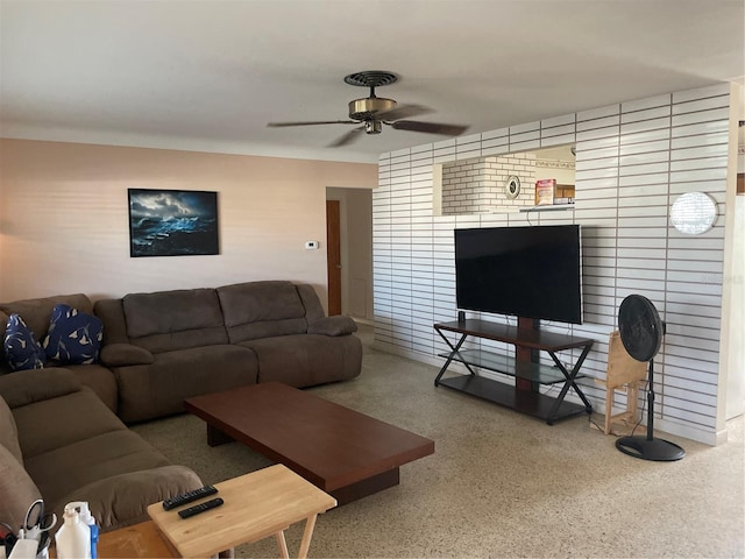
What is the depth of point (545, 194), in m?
5.637
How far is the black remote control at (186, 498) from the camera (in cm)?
165.4
